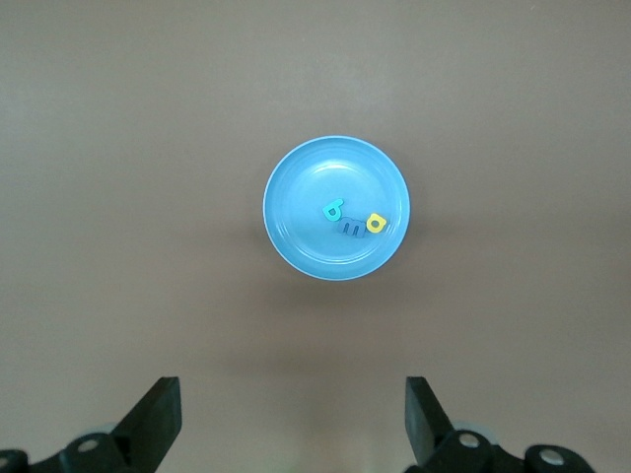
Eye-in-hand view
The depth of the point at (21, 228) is 57.4 cm.
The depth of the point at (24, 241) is 57.9 cm.
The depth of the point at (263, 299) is 57.5 cm.
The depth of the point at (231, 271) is 56.8 cm.
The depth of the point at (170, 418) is 14.0 cm.
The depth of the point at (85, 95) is 52.1 cm.
